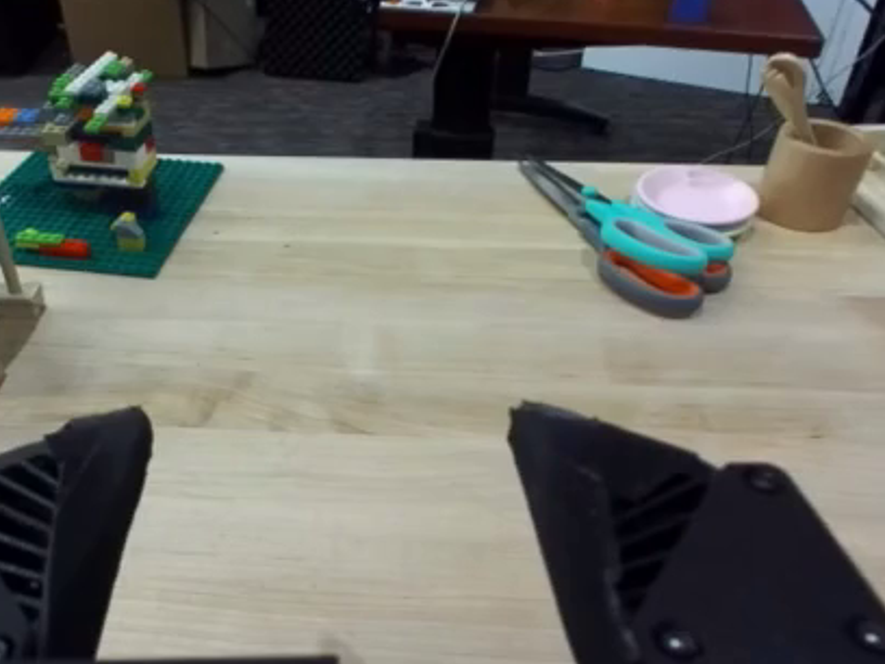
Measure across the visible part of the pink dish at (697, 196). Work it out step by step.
Actual size ≈ 7.7 cm
Edge pixels: (640, 177), (756, 212)
Size in the image = sqrt((756 - 640)^2 + (212 - 177)^2) = 121 px
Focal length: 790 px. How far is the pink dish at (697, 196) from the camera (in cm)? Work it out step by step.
Depth = focal length * actual size / size in the image = 790 * 7.7 / 121 = 50.3 cm
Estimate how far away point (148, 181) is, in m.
0.548
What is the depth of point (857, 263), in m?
0.513
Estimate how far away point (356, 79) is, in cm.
299.5
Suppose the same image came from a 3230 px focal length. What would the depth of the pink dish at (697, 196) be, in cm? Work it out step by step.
Depth = focal length * actual size / size in the image = 3230 * 7.7 / 121 = 205.5 cm
